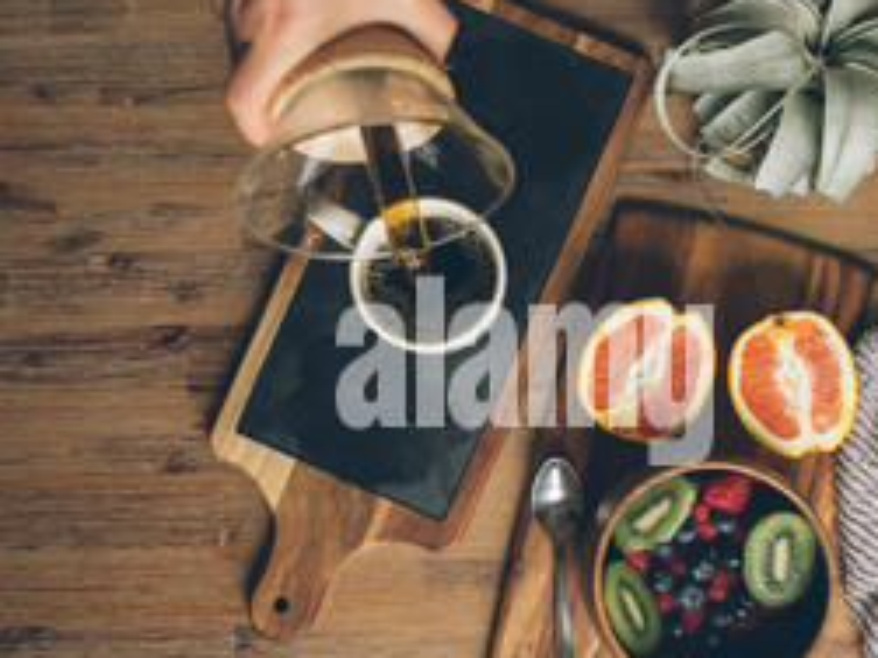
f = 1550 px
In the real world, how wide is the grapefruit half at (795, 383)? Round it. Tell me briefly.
Somewhere near 8 centimetres.
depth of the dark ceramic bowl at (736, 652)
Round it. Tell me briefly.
About 89 centimetres.
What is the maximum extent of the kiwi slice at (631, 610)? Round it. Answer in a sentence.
I make the kiwi slice at (631, 610) about 5 centimetres.
